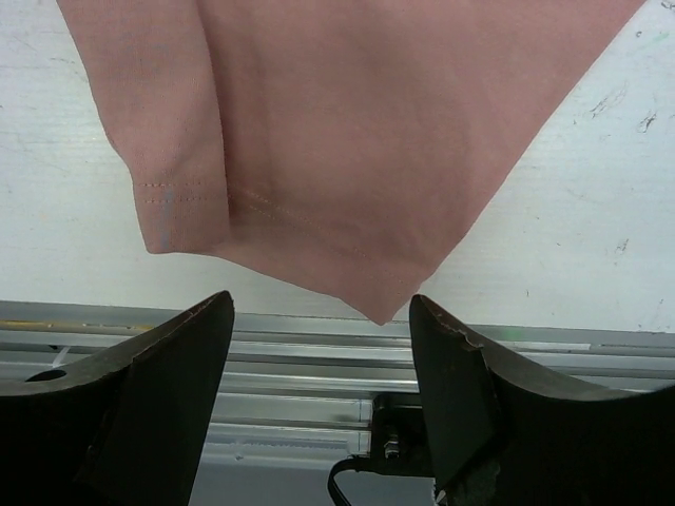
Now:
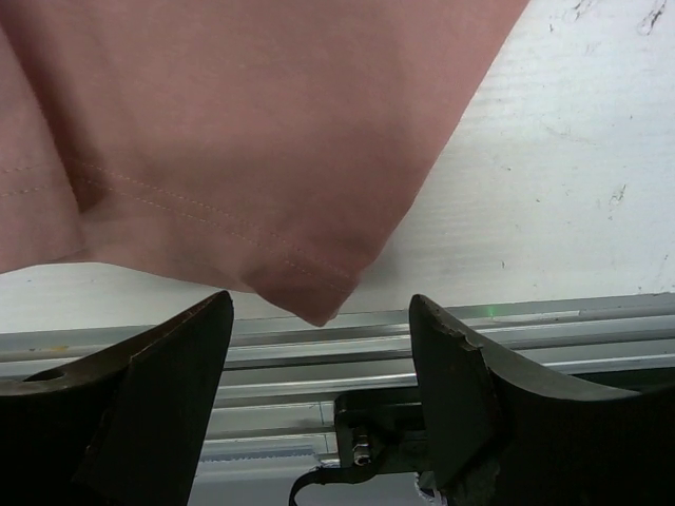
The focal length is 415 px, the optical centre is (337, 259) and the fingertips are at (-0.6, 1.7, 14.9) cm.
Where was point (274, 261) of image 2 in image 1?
[352, 268]
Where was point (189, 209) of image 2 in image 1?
[296, 223]
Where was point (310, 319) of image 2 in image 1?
[374, 319]
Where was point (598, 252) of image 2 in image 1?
[605, 291]
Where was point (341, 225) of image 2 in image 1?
[408, 245]
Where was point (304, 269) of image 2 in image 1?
[374, 277]
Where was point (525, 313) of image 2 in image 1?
[543, 341]
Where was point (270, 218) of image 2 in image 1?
[355, 236]
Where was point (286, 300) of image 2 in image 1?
[357, 302]
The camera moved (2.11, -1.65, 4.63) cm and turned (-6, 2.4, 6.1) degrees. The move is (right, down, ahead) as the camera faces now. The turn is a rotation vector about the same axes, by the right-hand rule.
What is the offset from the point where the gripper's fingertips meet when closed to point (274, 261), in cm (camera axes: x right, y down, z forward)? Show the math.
Same point in image 1: (352, 268)
Lens distortion: small
Corrected for the turn = (352, 268) rotated by (6, -2.4, -6.1) degrees = (333, 224)
Parallax in x = 333 - 274 = 59 px
Pixels from centre = 333 - 337 = -4 px
Depth = (focal length · move right - pixels from centre · move ahead) / parallax = (415 · 2.11 - (-4) · 4.63) / 59 = (875.65 - (-18.52)) / 59 = 894.17 / 59 = 15.2 cm
Right of the camera = (x - centre x) · depth / focal length = (274 - 337) · 15.2 / 415 = -2.3 cm
Down from the camera = (y - centre y) · depth / focal length = (261 - 259) · 15.2 / 415 = 0.1 cm
Offset = (right, down, depth) - fingertips = (-2.3, 0.1, 15.2) - (-0.6, 1.7, 14.9) = (-1.7, -1.6, 0.3) cm
Between the fingers? maybe
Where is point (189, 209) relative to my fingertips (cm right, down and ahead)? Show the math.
Same point in image 1: (296, 223)
Lens distortion: small
Corrected for the turn = (296, 223) rotated by (6, -2.4, -6.1) degrees = (272, 184)
Parallax in x = 272 - 189 = 83 px
Pixels from centre = 272 - 337 = -65 px
Depth = (focal length · move right - pixels from centre · move ahead) / parallax = (415 · 2.11 - (-65) · 4.63) / 83 = (875.65 - (-300.95)) / 83 = 1176.6 / 83 = 14.2 cm
Right of the camera = (x - centre x) · depth / focal length = (189 - 337) · 14.2 / 415 = -5.1 cm
Down from the camera = (y - centre y) · depth / focal length = (209 - 259) · 14.2 / 415 = -1.7 cm
Offset = (right, down, depth) - fingertips = (-5.1, -1.7, 14.2) - (-0.6, 1.7, 14.9) = (-4.5, -3.4, -0.7) cm
Between the fingers? no
